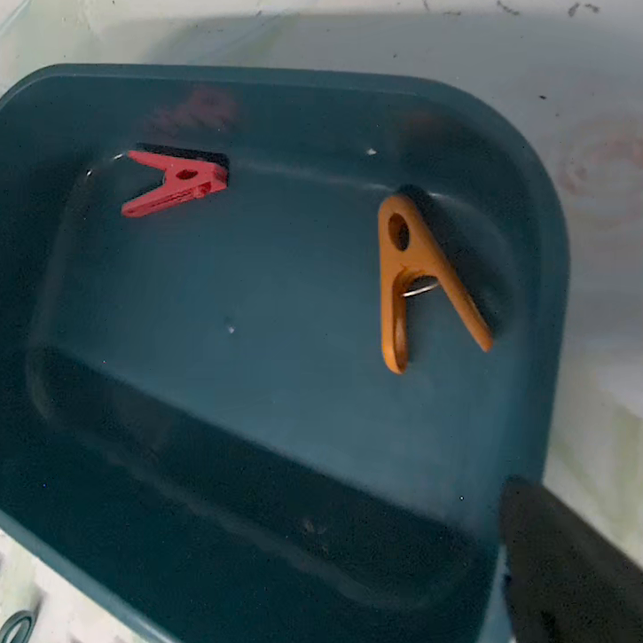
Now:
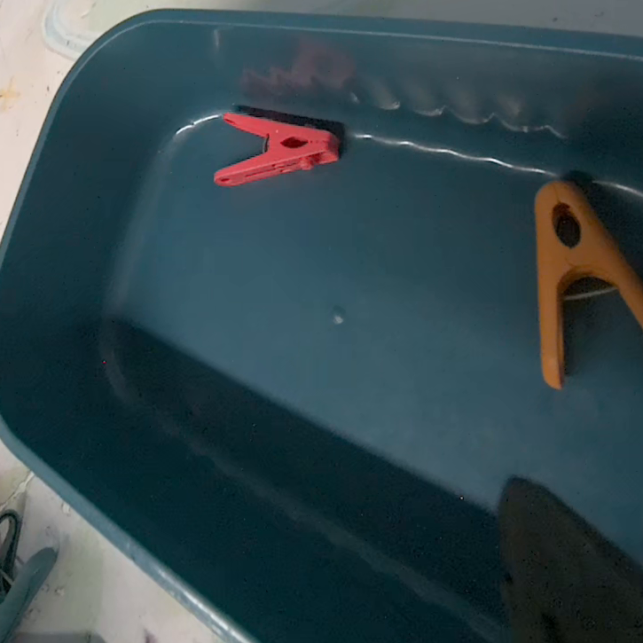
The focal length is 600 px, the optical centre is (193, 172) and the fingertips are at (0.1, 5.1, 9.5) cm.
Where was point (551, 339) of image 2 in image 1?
[389, 331]
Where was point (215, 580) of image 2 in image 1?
[130, 579]
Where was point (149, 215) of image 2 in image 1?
[68, 249]
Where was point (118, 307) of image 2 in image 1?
[43, 336]
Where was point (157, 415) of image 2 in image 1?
[78, 434]
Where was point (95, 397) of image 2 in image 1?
[23, 423]
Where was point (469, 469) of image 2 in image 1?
[337, 452]
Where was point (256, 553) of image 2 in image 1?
[155, 546]
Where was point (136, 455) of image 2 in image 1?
[54, 470]
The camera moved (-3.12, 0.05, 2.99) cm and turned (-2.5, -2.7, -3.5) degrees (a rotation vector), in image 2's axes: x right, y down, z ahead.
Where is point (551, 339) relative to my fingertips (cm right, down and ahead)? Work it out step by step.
Same point in image 1: (389, 331)
Lens distortion: small
With the camera's turn undone = (389, 331) rotated by (2.5, 2.7, 3.5) degrees = (409, 318)
Shift in x = 409 - 551 = -142 px
Pixels from centre = 409 - 193 = 216 px
Depth = (focal length * move right - pixels from centre * move ahead) / shift = (600 * (-3.12) - 216 * 2.99) / (-142) = (-1872 - 645.84) / (-142) = -2517.84 / (-142) = 17.7 cm
Right of the camera ~ 10.6 cm
Down from the camera ~ 4.6 cm
From the fingertips = (right, down, depth) - fingertips = (10.6, 4.6, 17.7) - (0.1, 5.1, 9.5) = (10.5, -0.5, 8.2) cm
Between the fingers? no
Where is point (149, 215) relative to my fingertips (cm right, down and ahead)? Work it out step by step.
Same point in image 1: (68, 249)
Lens distortion: small
With the camera's turn undone = (68, 249) rotated by (2.5, 2.7, 3.5) degrees = (94, 215)
Shift in x = 94 - 149 = -55 px
Pixels from centre = 94 - 193 = -99 px
Depth = (focal length * move right - pixels from centre * move ahead) / shift = (600 * (-3.12) - (-99) * 2.99) / (-55) = (-1872 - (-296.01)) / (-55) = -1575.99 / (-55) = 28.7 cm
Right of the camera = (x - centre x) * depth / focal length = (149 - 193) * 28.7 / 600 = -2.1 cm
Down from the camera = (y - centre y) * depth / focal length = (215 - 172) * 28.7 / 600 = 2.1 cm
From the fingertips = (right, down, depth) - fingertips = (-2.1, 2.1, 28.7) - (0.1, 5.1, 9.5) = (-2.2, -3.0, 19.2) cm
Between the fingers? no
